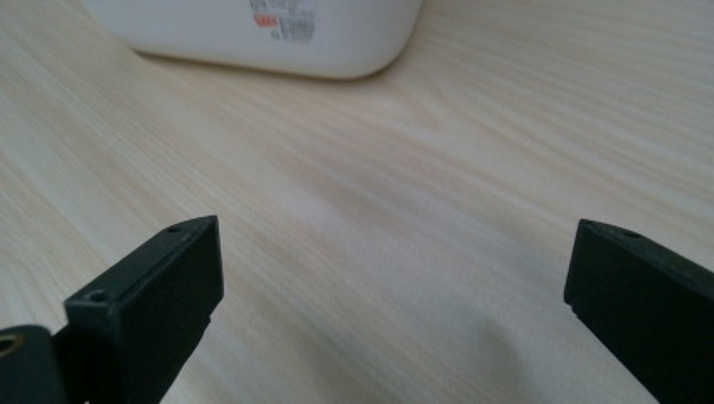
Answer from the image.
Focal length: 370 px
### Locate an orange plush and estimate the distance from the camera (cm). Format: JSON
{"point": null, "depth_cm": null}

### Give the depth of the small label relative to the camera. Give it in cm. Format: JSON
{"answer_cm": 14.7}

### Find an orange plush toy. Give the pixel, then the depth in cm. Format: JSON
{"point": null, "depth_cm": null}

